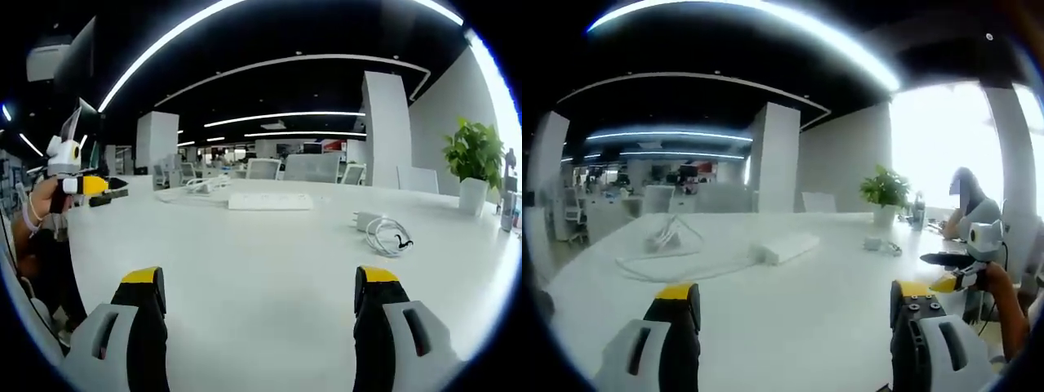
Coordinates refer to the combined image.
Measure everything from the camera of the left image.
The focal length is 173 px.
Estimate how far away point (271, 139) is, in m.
4.986
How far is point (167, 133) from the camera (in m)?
4.343
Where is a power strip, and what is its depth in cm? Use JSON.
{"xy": [270, 201], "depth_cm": 40.1}
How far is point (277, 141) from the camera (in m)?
4.995
